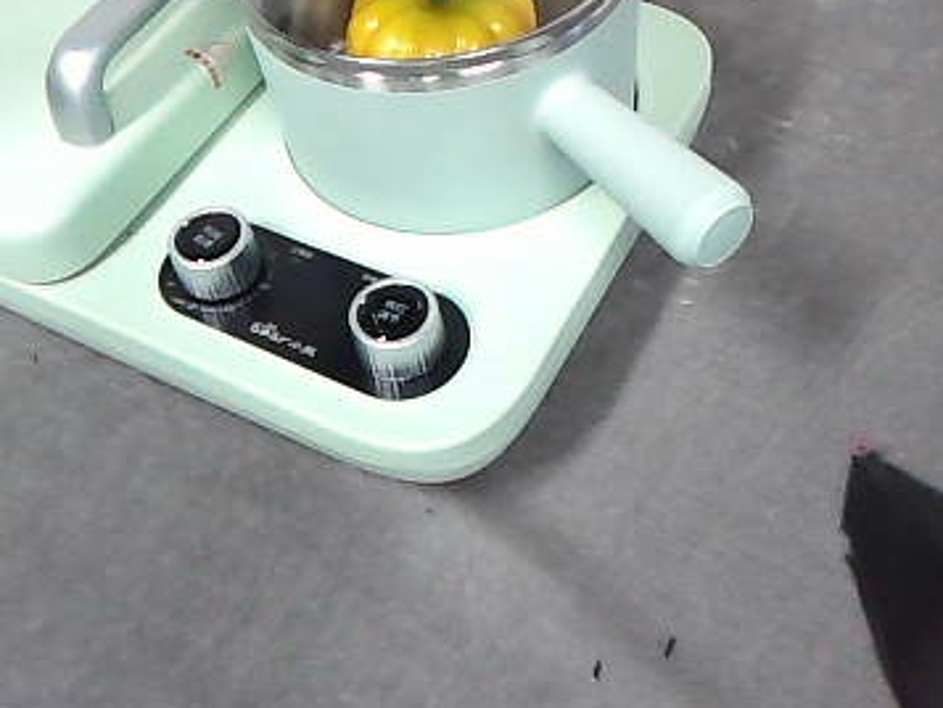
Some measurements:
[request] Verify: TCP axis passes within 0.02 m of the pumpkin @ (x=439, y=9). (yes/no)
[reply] no
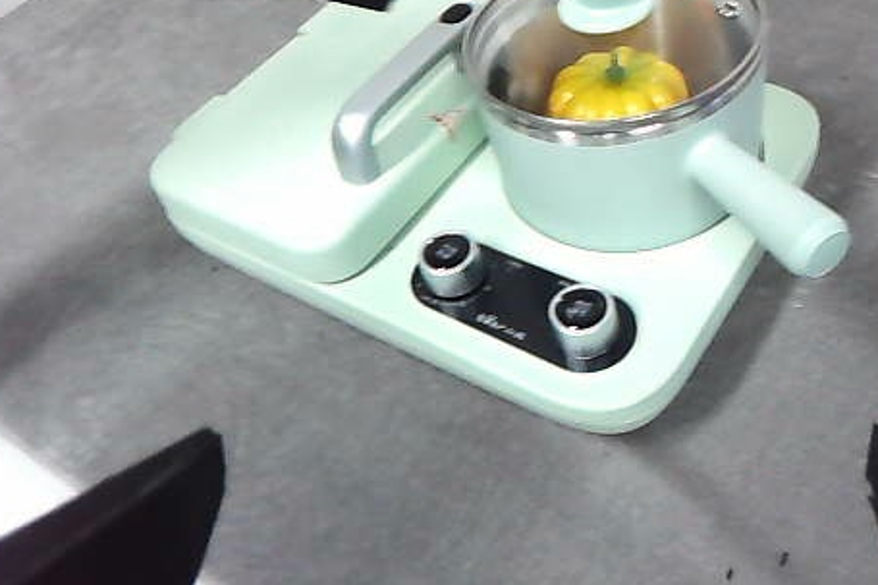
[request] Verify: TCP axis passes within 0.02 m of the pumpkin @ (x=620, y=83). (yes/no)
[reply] no
